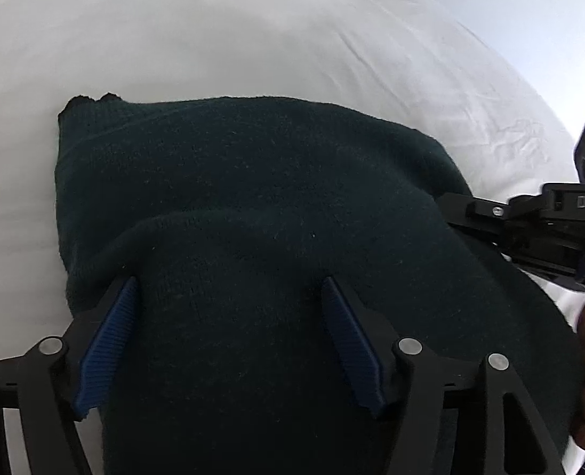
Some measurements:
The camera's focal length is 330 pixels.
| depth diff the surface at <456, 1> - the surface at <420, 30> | 85.6 centimeters. |
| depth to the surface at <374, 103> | 27.3 centimeters. |
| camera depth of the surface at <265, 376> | 9.4 centimeters. |
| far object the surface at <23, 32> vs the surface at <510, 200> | The surface at <23, 32>. |
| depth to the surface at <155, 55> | 22.9 centimeters. |
